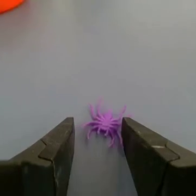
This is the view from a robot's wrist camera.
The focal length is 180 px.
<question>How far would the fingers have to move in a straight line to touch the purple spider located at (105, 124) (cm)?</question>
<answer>0.7 cm, roughly.</answer>
